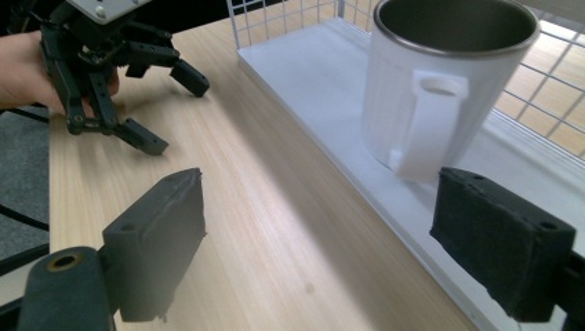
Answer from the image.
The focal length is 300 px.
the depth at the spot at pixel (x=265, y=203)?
235 millimeters
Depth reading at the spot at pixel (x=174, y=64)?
309 millimeters
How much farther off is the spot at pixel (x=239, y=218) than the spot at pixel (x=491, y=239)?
151 millimeters
